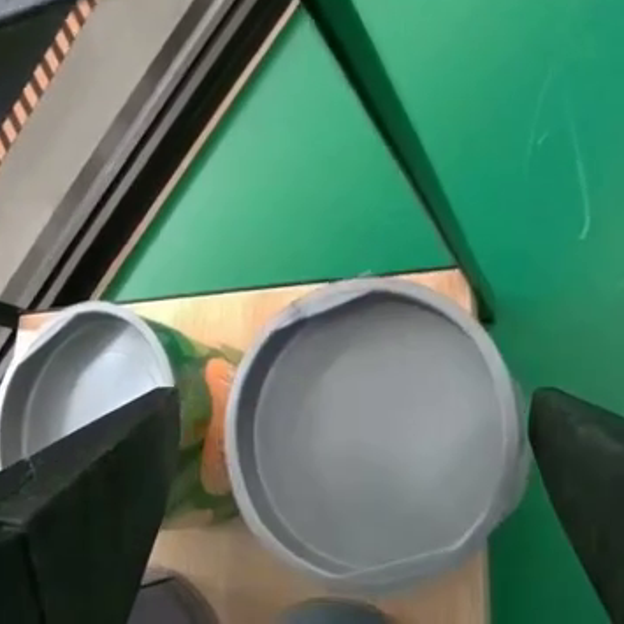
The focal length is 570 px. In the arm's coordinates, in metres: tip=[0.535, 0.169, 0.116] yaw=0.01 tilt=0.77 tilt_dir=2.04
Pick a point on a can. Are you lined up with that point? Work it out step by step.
Can: pixel (373, 428)
Spot straight below the gripper: (367, 416)
Offset right in the image: about 0.001 m
Offset up in the image: about -0.002 m
Image right, in the arm's axes = (cos(yaw), sin(yaw)) = (cos(0.01), sin(0.01)) = (1.000, 0.010)
Image up, in the arm's axes = (-sin(yaw), cos(yaw)) = (-0.010, 1.000)
Move = offset right * image right + offset up * image up = 0.001 * (1.000, 0.010) + (-0.002) * (-0.010, 1.000) = (0.001, -0.002) m
Goal = tip + move = (0.535, 0.169) + (0.001, -0.002) = (0.536, 0.167) m
Length of the move = sqrt(0.001^2 + (-0.002)^2) = 0.002 m
Lined up (within 0.02 m)? 0.002 < 0.02, so yes
